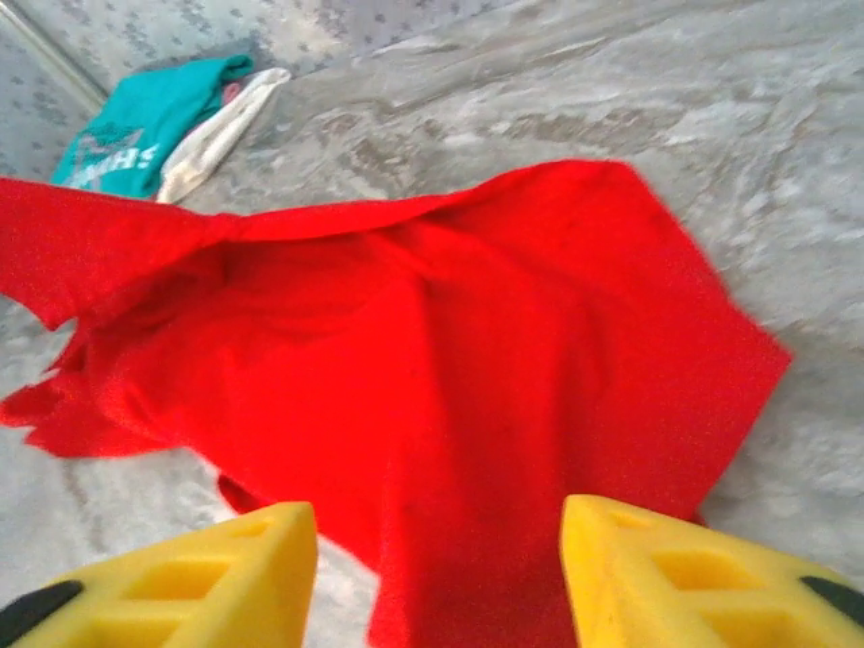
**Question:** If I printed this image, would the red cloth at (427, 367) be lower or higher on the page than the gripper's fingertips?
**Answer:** Higher.

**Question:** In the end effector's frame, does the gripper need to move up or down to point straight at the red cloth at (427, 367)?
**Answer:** Down.

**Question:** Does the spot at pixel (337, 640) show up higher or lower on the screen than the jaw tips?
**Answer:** Lower.

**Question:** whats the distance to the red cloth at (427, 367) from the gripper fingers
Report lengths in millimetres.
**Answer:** Approx. 174 millimetres.

